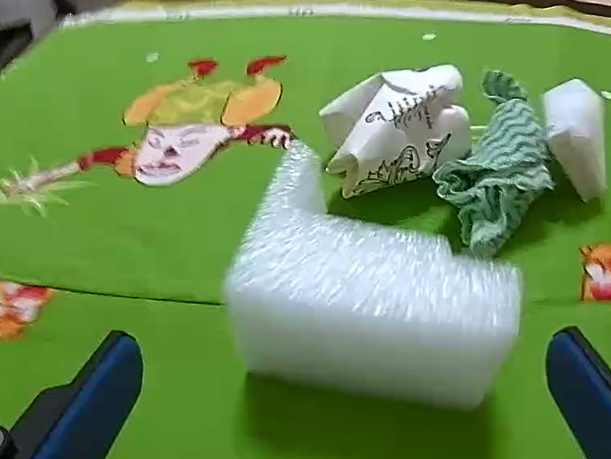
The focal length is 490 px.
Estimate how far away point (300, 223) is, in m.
0.150
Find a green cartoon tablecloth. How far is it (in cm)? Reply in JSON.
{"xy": [26, 231], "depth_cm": 21.6}
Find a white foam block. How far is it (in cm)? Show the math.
Pixel: (370, 311)
Edge pixels: (241, 240), (502, 364)
Apparent size = √((502 − 241)² + (364 − 240)²) = 289 px
Physical size ≈ 8.4 cm
Distance = focal length × physical size / apparent size = 490 × 8.4 / 289 = 14.2 cm
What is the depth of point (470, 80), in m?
0.329
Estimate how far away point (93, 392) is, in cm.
8.5
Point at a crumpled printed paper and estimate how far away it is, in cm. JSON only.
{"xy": [394, 127], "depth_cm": 21.2}
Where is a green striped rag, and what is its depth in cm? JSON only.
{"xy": [495, 168], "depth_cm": 20.6}
